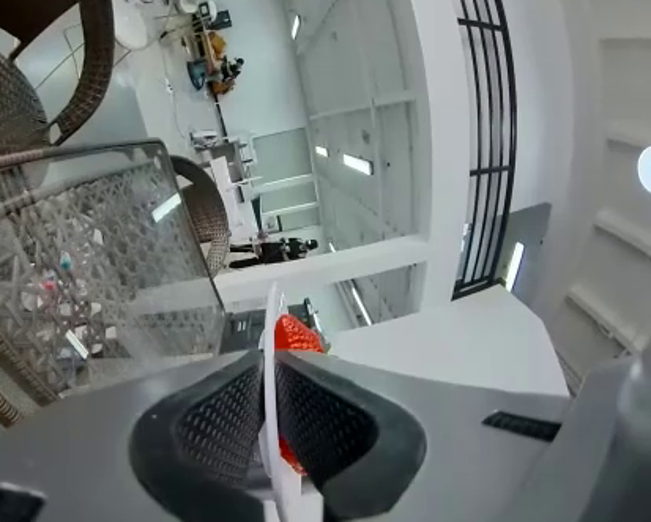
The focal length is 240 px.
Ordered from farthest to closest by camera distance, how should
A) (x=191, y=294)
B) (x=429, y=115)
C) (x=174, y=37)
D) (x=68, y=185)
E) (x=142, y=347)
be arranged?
(x=174, y=37) → (x=429, y=115) → (x=191, y=294) → (x=142, y=347) → (x=68, y=185)

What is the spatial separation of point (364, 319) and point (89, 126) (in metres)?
5.123

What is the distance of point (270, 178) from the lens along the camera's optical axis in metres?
5.010

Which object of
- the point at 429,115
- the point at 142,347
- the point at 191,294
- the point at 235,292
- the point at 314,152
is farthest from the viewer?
the point at 314,152

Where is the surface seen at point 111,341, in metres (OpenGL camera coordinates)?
(-0.303, -0.130, -0.252)

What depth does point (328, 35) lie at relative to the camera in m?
3.048

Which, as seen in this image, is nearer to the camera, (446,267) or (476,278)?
(446,267)

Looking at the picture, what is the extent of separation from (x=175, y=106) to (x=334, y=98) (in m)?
2.810

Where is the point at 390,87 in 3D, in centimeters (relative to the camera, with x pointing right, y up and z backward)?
(85.2, 197.6, -240.8)

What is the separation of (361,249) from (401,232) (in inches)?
52.31

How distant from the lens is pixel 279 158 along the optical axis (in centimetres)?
483.1

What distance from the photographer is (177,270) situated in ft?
1.644

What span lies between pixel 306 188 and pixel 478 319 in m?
4.106

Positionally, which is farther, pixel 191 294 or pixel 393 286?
pixel 393 286

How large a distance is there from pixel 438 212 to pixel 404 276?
59.49 inches

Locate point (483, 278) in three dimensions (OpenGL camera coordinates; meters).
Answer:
(2.193, -0.268, -3.187)

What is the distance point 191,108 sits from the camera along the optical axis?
306.9cm

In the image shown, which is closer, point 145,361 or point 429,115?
point 145,361

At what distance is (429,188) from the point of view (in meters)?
2.141

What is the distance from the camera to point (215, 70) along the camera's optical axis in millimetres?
3565

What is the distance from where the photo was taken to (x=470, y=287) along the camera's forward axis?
316.5cm

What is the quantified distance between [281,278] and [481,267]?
104.20 inches

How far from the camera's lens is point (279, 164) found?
4.907 meters
